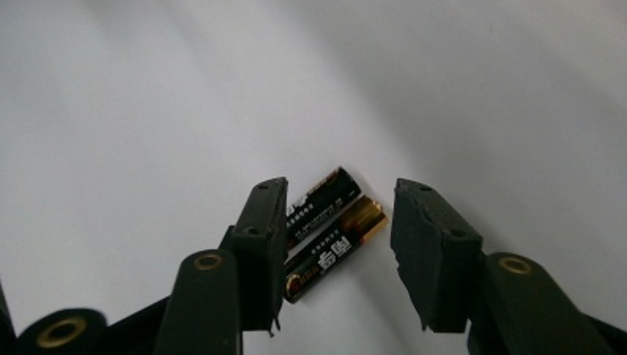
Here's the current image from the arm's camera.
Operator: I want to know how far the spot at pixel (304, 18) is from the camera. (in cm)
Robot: 17.2
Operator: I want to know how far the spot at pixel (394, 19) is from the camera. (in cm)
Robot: 16.2
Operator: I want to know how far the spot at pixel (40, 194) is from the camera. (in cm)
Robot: 17.3
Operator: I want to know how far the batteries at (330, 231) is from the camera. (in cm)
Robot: 13.0
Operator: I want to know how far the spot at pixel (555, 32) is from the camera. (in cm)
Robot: 14.6
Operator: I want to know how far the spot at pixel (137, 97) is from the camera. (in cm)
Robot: 17.8
